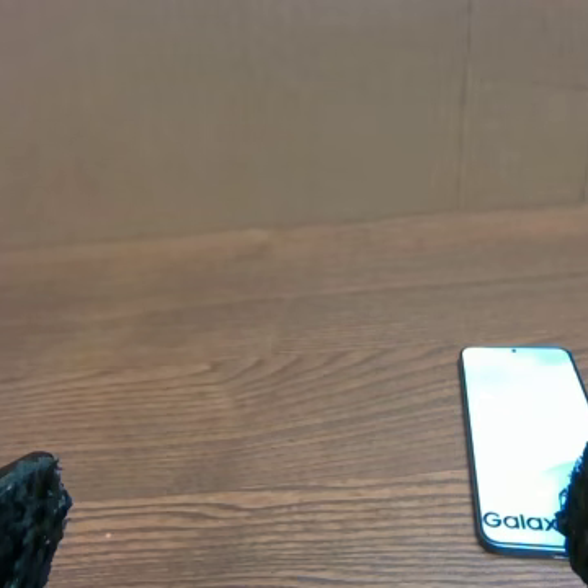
The sideways correction needed to align the end effector with the phone is 12 cm right.
The remaining forward travel before the fingers are even with the phone is 17 cm.
